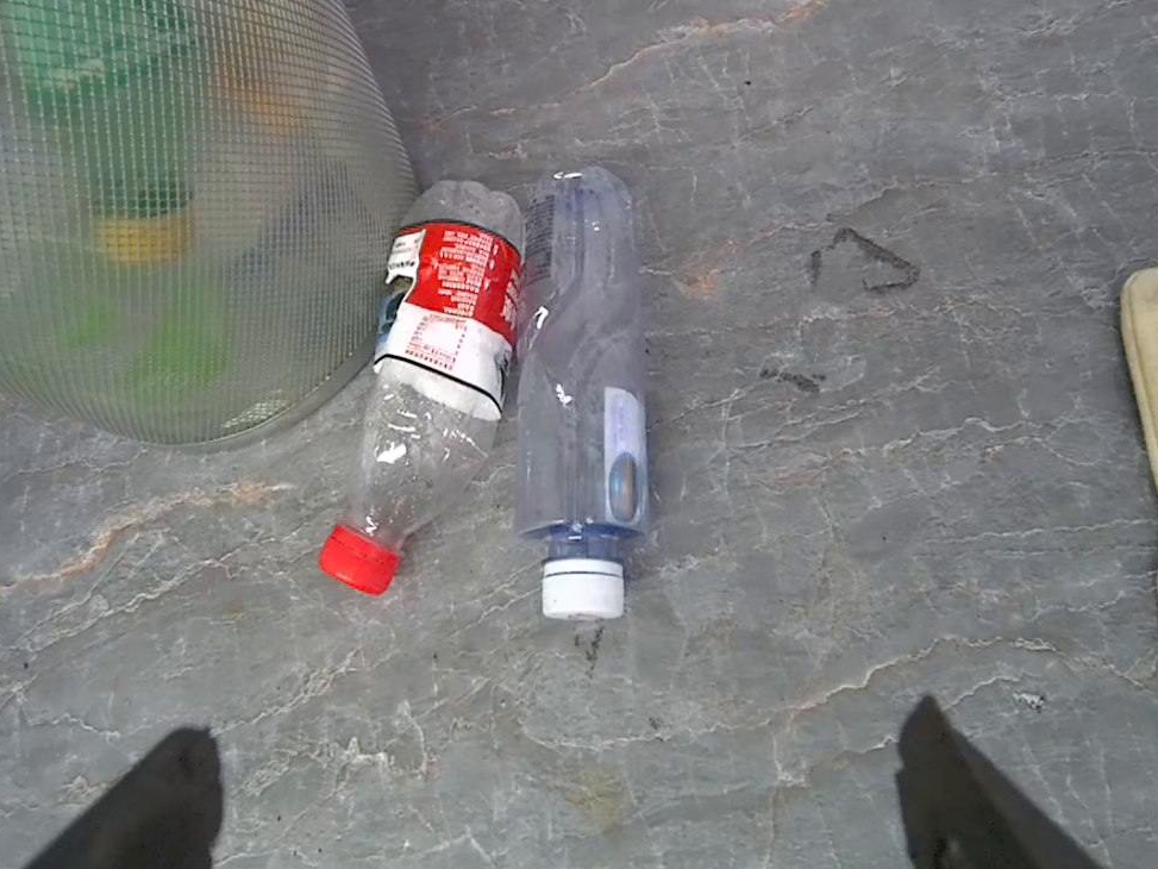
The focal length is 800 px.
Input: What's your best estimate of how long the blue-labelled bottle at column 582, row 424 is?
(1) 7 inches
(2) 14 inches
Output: (1)
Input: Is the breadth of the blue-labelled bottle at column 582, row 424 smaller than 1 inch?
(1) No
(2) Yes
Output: (1)
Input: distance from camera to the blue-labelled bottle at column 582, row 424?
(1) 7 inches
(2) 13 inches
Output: (2)
